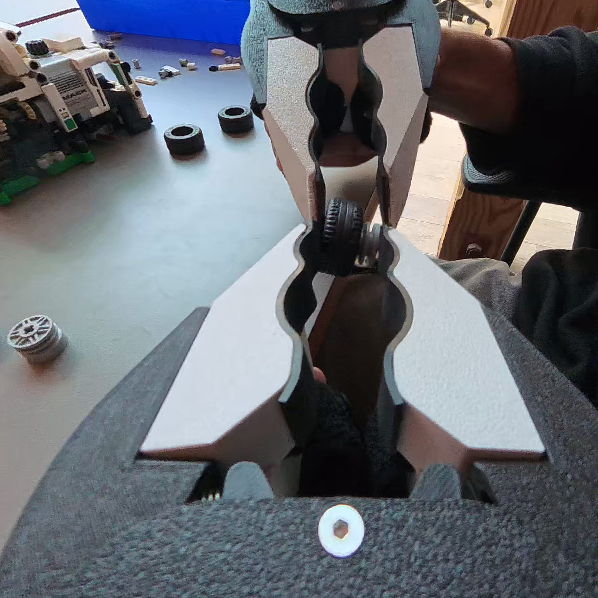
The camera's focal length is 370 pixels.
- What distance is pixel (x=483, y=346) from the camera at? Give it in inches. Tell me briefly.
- Estimated at 3.2 inches.
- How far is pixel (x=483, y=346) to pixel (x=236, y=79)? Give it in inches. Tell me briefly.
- I'd say 17.2 inches.
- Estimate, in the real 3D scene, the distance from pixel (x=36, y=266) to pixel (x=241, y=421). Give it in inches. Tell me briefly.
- That's roughly 8.8 inches.
